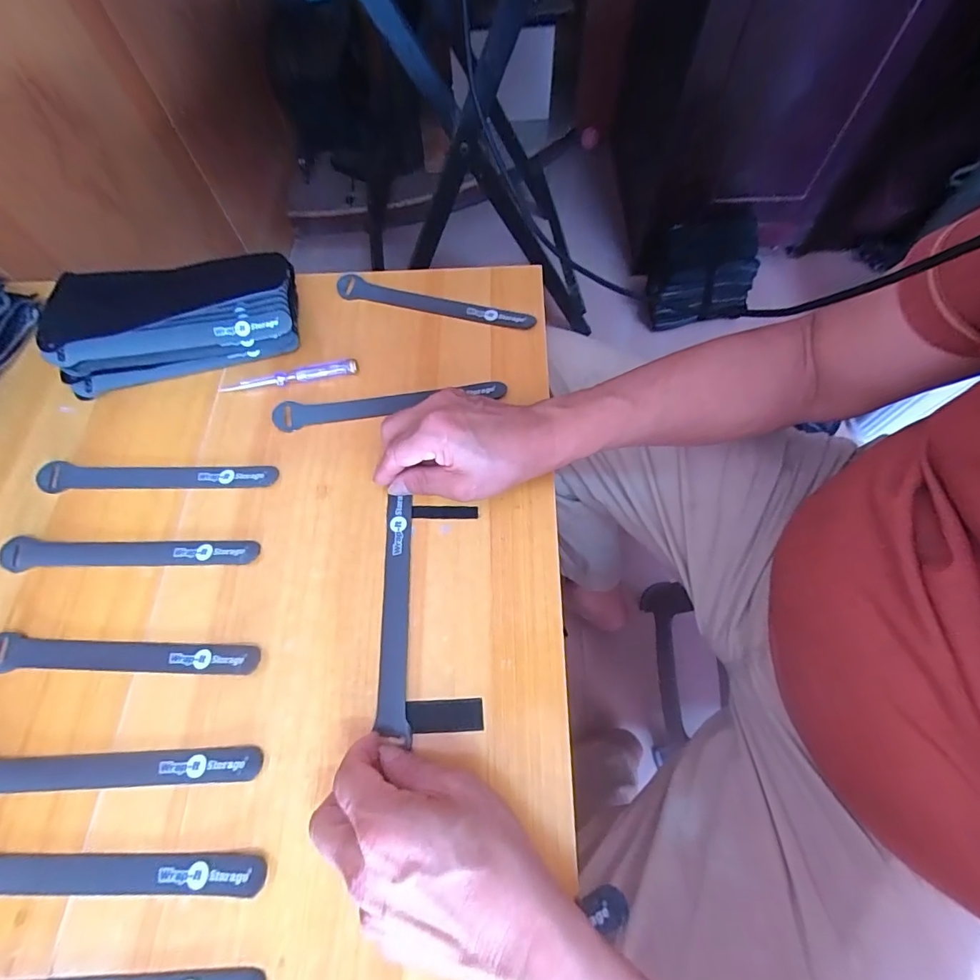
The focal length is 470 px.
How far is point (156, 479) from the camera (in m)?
0.38
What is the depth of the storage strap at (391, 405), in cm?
40.3
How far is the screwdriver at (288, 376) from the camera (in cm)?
41.5
